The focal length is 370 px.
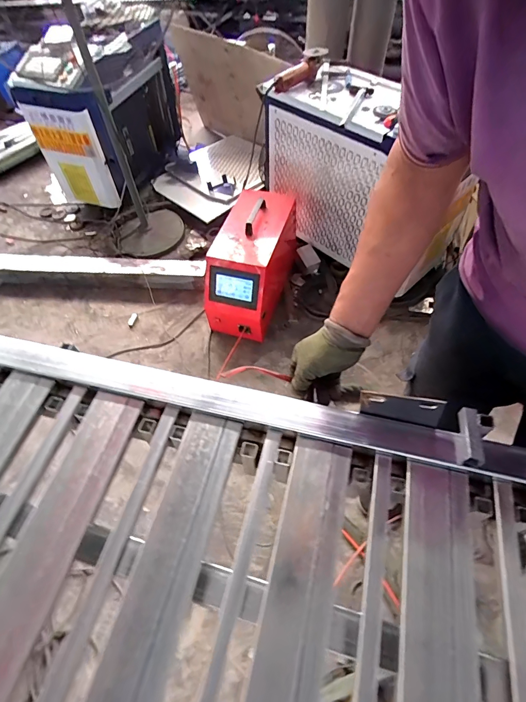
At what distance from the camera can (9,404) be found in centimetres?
58.0

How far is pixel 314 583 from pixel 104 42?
7.208 feet

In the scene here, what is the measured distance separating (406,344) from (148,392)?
129.4cm

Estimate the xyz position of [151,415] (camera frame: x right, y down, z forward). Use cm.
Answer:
(-17.7, 10.3, 58.1)

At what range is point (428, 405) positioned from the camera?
19.18 inches

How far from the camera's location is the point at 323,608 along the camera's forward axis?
16.68 inches

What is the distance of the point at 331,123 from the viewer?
4.270ft

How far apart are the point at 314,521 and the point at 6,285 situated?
197.6 cm

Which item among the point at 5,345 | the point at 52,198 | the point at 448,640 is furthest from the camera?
the point at 52,198

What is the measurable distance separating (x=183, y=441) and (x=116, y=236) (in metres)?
1.754

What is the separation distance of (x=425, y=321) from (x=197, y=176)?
160.3 centimetres

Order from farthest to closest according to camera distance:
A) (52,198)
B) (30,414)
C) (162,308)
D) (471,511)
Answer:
(52,198)
(162,308)
(30,414)
(471,511)

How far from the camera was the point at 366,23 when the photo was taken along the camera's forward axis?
1897 millimetres

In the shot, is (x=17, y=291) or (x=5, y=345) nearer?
(x=5, y=345)

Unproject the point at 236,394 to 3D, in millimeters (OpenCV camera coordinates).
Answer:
(-40, 67, 563)

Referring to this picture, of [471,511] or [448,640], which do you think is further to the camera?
[471,511]

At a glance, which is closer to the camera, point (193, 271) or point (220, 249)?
point (220, 249)

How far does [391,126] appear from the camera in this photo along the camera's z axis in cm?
124.6

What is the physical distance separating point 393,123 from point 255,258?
664mm

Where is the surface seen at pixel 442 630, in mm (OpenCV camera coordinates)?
(201, 313, 409)

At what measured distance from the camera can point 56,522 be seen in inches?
18.73

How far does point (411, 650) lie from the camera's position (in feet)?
1.305

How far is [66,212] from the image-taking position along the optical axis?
2.168m
